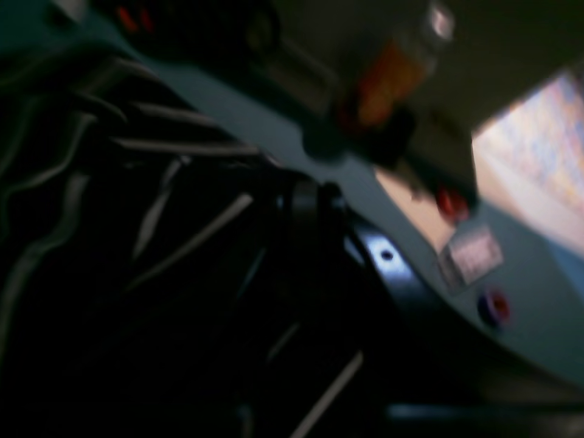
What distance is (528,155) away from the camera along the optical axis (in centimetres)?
73.5

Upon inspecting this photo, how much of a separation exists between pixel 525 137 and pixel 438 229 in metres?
0.53

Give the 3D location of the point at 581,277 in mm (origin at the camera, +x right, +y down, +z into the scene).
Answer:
(562, 112, 602)

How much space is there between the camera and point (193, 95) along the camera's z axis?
1.175ft

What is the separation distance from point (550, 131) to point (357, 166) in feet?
2.65

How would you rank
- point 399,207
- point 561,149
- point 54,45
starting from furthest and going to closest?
point 561,149, point 399,207, point 54,45

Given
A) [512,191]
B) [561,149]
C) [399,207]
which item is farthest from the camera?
[561,149]

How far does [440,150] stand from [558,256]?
31.9 centimetres

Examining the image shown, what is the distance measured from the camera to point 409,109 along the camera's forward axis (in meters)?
0.56

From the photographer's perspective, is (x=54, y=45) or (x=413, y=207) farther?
(x=413, y=207)

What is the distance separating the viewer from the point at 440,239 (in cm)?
44.9

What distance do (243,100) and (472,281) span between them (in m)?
0.38

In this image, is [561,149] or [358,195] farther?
[561,149]

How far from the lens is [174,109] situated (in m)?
0.31

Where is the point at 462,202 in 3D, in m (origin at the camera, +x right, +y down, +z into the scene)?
(0.272, -0.027, 0.511)

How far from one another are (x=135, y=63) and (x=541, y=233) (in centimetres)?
70.3

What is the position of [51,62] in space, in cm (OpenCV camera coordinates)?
(-19.3, -12.7, 28.1)

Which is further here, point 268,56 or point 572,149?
point 572,149

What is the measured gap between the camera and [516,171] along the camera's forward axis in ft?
2.20

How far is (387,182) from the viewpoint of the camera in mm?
449

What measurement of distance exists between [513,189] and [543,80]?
0.699 ft

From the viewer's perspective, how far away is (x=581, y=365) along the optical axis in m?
0.48

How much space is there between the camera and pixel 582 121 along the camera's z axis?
1.10 meters
